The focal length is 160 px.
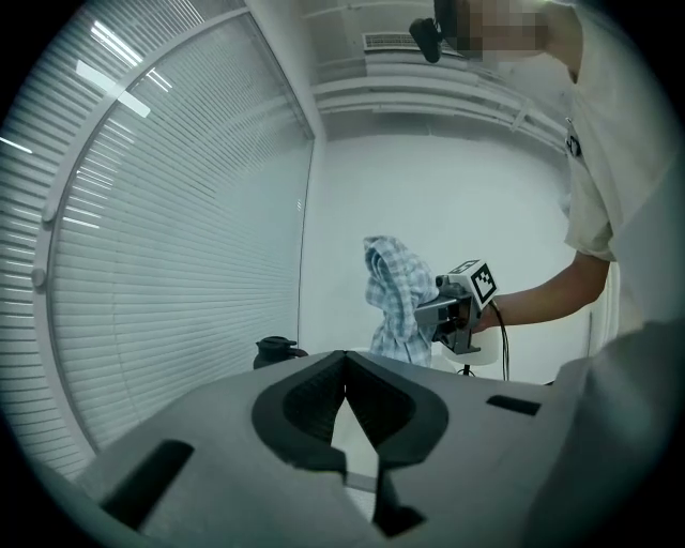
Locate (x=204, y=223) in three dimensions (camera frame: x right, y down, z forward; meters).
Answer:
(-0.435, -0.157, 0.407)

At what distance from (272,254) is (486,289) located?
843mm

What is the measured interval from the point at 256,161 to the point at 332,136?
1.311 metres

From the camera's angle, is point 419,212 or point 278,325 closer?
point 278,325

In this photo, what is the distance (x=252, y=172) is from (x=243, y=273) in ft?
1.451

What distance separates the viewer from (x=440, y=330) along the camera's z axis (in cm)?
27.3

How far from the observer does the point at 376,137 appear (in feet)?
4.383

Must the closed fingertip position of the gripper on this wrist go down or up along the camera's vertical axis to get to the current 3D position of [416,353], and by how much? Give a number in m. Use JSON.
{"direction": "down", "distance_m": 0.084}

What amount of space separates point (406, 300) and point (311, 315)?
3.603 ft

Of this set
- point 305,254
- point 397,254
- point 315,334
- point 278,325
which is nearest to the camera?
point 397,254

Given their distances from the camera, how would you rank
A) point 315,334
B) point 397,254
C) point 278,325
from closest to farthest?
point 397,254, point 278,325, point 315,334

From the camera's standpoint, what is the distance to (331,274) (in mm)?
1287

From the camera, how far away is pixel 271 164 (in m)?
0.708

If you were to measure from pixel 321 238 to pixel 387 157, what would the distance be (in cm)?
98.5

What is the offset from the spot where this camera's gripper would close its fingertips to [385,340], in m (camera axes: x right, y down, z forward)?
(0.067, 0.065, 0.152)

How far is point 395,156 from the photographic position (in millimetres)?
1276

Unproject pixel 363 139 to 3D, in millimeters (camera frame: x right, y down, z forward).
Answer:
(210, -1356, 1361)

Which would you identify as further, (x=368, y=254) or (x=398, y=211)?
(x=398, y=211)

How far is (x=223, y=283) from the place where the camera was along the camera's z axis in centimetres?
49.2

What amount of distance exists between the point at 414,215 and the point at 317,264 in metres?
0.889

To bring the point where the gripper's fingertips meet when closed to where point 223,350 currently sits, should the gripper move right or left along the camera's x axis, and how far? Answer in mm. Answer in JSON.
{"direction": "left", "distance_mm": 436}

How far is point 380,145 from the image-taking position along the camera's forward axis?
1319 millimetres

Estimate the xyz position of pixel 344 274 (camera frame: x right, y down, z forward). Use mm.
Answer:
(11, 14, 1266)

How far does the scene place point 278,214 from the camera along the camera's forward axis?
826 mm

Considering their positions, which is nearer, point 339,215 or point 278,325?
point 278,325

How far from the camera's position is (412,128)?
1265 millimetres

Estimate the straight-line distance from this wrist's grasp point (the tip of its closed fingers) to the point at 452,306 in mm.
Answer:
207
